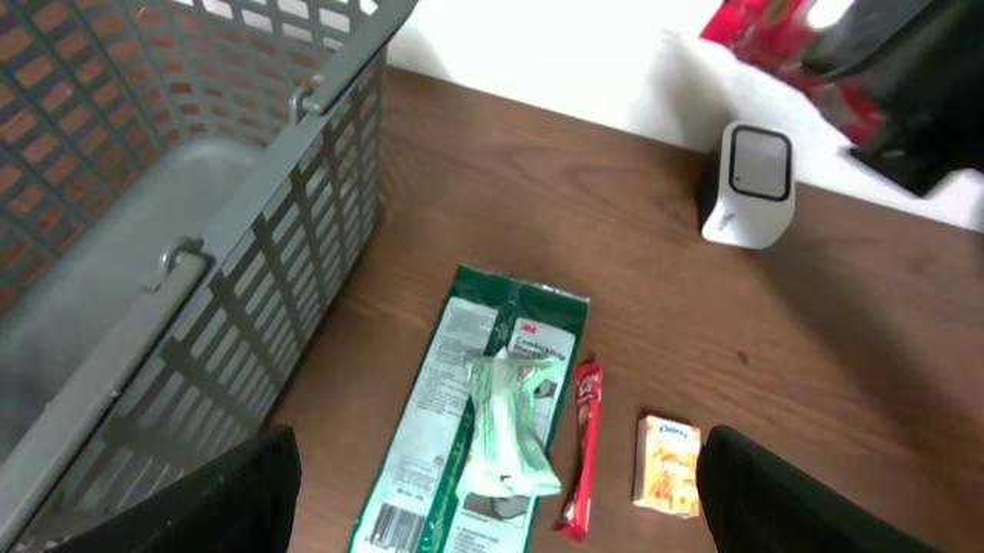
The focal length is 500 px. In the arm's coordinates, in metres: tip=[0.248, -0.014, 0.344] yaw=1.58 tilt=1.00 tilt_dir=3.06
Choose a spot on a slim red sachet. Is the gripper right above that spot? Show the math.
Slim red sachet: pixel (572, 524)
Spot straight below the gripper: (423, 545)
Gap right in the image ≈ 0.117 m
Gap up in the image ≈ 0.016 m
Image right, in the arm's axes = (cos(yaw), sin(yaw)) = (cos(1.58), sin(1.58)) = (-0.009, 1.000)
Image up, in the arm's axes = (-sin(yaw), cos(yaw)) = (-1.000, -0.009)
Move = gap right · image right + gap up · image up = 0.117 · (-0.009, 1.000) + 0.016 · (-1.000, -0.009) = (-0.017, 0.117) m
Goal = tip + move = (0.248, -0.014) + (-0.017, 0.117) = (0.231, 0.103) m
Distance to move = √((-0.017)² + 0.117²) = 0.118 m
Lined up (within 0.02 m)? 0.118 ≥ 0.02, so no
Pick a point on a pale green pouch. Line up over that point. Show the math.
Pale green pouch: pixel (508, 467)
Spot straight below the gripper: (423, 545)
Gap right in the image ≈ 0.059 m
Gap up in the image ≈ 0.052 m
Image right, in the arm's axes = (cos(yaw), sin(yaw)) = (cos(1.58), sin(1.58)) = (-0.009, 1.000)
Image up, in the arm's axes = (-sin(yaw), cos(yaw)) = (-1.000, -0.009)
Move = gap right · image right + gap up · image up = 0.059 · (-0.009, 1.000) + 0.052 · (-1.000, -0.009) = (-0.053, 0.059) m
Goal = tip + move = (0.248, -0.014) + (-0.053, 0.059) = (0.195, 0.045) m
Distance to move = √((-0.053)² + 0.059²) = 0.079 m
Lined up already (within 0.02 m)? 0.079 ≥ 0.02, so no
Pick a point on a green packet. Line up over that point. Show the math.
Green packet: pixel (511, 314)
Spot straight below the gripper: (423, 545)
Gap right in the image ≈ 0.070 m
Gap up in the image ≈ 0.204 m
Image right, in the arm's axes = (cos(yaw), sin(yaw)) = (cos(1.58), sin(1.58)) = (-0.009, 1.000)
Image up, in the arm's axes = (-sin(yaw), cos(yaw)) = (-1.000, -0.009)
Move = gap right · image right + gap up · image up = 0.070 · (-0.009, 1.000) + 0.204 · (-1.000, -0.009) = (-0.205, 0.068) m
Goal = tip + move = (0.248, -0.014) + (-0.205, 0.068) = (0.043, 0.054) m
Distance to move = √((-0.205)² + 0.068²) = 0.216 m
Lined up already (within 0.02 m)? 0.216 ≥ 0.02, so no
